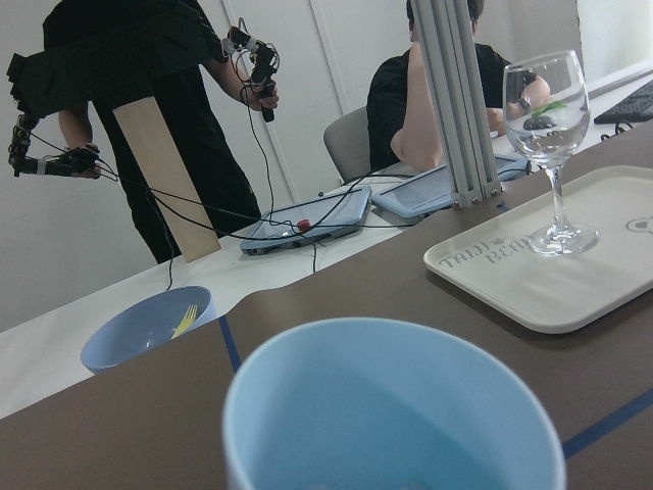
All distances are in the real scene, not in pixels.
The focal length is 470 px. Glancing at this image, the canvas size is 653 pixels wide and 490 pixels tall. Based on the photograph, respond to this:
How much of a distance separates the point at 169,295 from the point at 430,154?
71.6cm

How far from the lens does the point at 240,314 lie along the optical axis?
592 mm

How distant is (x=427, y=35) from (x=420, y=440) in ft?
1.793

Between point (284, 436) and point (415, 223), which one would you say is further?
point (415, 223)

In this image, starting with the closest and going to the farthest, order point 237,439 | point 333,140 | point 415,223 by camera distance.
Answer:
1. point 237,439
2. point 415,223
3. point 333,140

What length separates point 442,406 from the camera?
172 millimetres

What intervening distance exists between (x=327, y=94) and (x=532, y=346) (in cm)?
228.8

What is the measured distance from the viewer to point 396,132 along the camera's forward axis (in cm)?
128.2

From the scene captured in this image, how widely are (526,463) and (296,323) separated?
1.360ft

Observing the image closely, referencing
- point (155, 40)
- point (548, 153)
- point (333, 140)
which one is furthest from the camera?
point (333, 140)

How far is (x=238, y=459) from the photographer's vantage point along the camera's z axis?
12.7 centimetres

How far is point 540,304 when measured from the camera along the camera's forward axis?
1.412ft

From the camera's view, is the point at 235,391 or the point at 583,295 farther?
the point at 583,295

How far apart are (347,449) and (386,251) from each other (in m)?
0.464

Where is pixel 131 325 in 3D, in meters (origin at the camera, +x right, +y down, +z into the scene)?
(-0.309, 0.122, 0.748)

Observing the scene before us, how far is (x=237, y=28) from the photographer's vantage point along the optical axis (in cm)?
110.7

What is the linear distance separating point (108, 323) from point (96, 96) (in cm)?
54.7

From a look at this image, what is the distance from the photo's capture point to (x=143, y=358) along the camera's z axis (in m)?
0.582

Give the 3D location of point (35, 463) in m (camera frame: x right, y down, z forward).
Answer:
(-0.285, 0.211, 0.460)

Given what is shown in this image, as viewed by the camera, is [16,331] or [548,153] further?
[16,331]

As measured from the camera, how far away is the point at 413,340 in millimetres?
179

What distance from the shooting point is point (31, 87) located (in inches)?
38.27

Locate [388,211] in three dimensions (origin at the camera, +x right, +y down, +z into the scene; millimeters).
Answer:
(131, -77, 1017)
